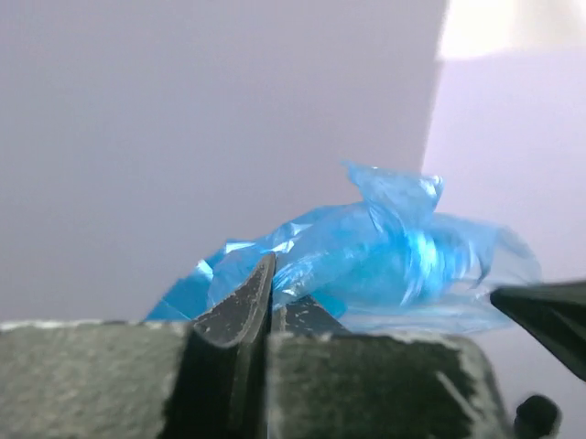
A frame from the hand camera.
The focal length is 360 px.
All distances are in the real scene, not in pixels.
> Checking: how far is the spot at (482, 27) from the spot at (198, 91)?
597 millimetres
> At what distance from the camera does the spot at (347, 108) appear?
595 millimetres
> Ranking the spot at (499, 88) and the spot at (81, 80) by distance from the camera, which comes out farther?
the spot at (499, 88)
